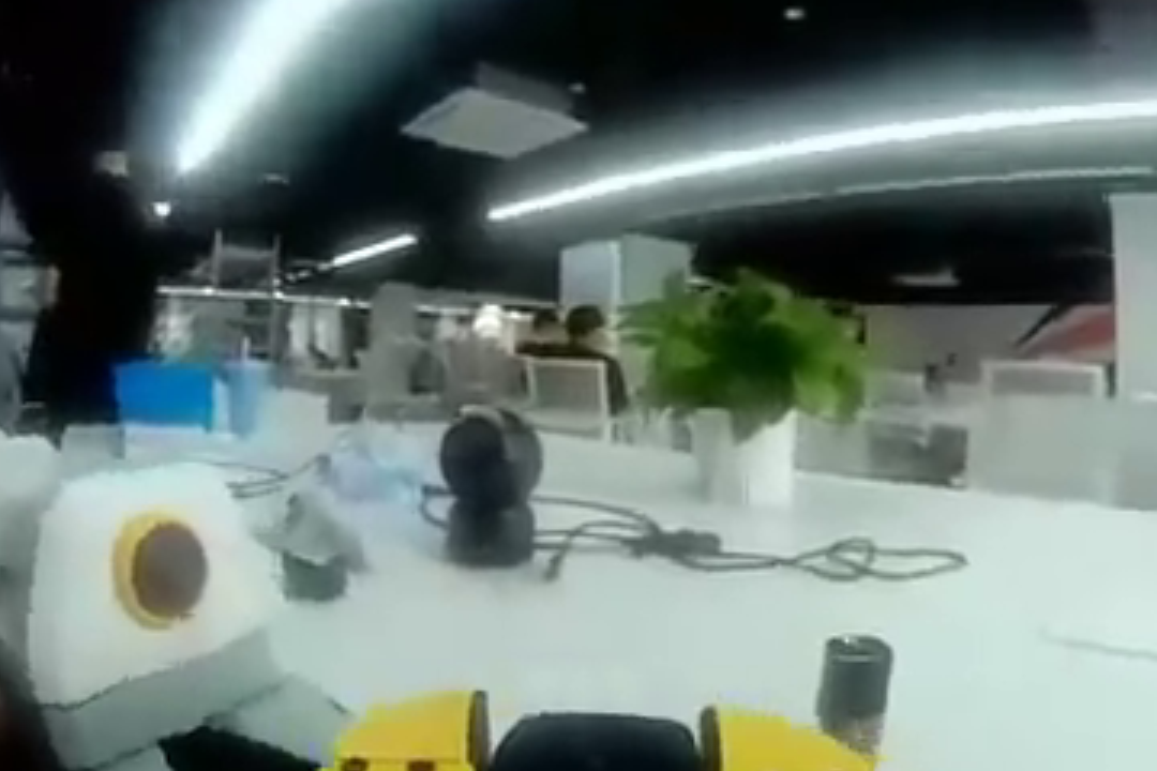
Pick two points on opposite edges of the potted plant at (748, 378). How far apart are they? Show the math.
Physical span ~ 24.8 cm
Endpoints: (685, 417), (847, 318)
Span in pixels = sqrt((847 - 685)**2 + (417 - 318)**2) = 190 px
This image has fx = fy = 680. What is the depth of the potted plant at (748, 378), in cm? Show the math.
Depth = focal length * physical span / span in pixels = 680 * 24.8 / 190 = 88.8 cm
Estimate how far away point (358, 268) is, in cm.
528.9
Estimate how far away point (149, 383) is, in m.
1.09
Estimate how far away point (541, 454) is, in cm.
59.8
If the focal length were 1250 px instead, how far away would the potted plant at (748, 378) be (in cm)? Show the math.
Depth = focal length * physical span / span in pixels = 1250 * 24.8 / 190 = 163.2 cm
